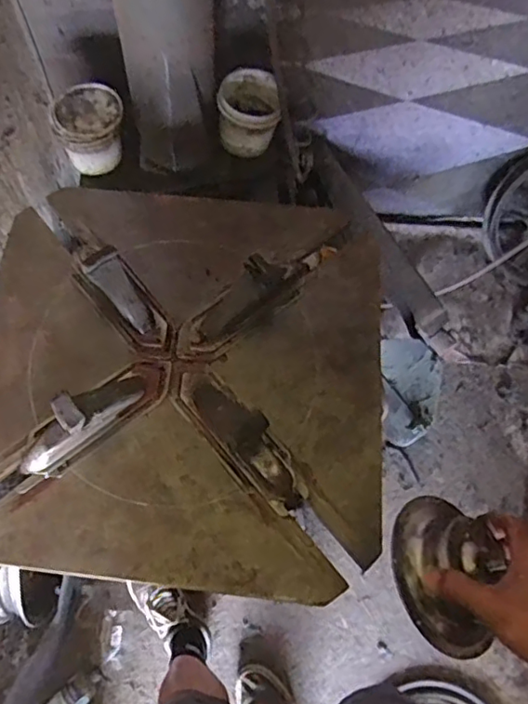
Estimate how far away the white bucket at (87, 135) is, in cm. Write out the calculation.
Edges: (88, 83), (88, 176)
Physical span ~ 18.0 cm
Span in the image = 176 - 83 = 93 px
Focal length ~ 580 px
Distance = focal length * physical span / span in the image = 580 * 18.0 / 93 = 112.3 cm
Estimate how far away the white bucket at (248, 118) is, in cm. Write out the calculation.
Edges: (248, 67), (248, 158)
Physical span ~ 17.7 cm
Span in the image = 158 - 67 = 91 px
Distance = focal length * physical span / span in the image = 580 * 17.7 / 91 = 112.8 cm
